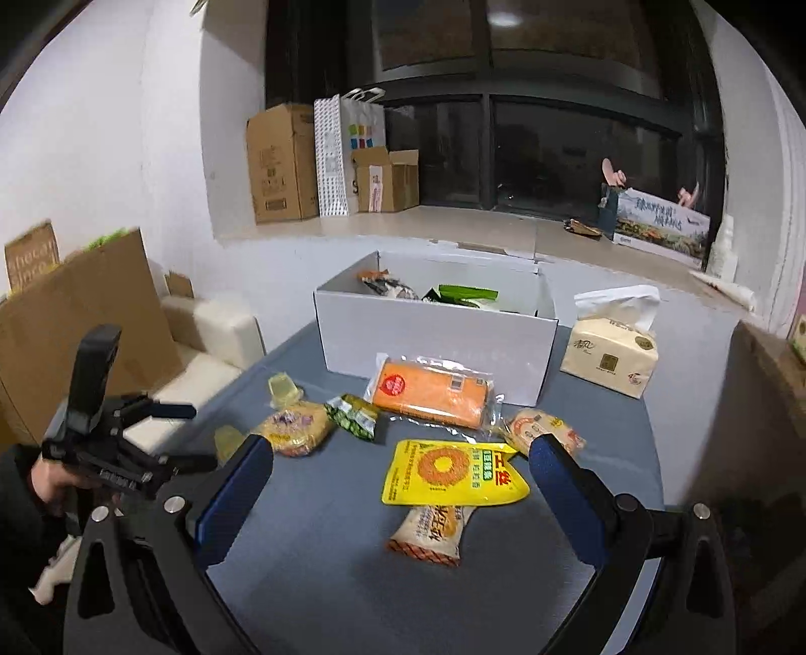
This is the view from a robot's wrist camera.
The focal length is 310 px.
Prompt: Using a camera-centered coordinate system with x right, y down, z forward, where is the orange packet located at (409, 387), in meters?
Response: (0.014, 0.044, 0.347)

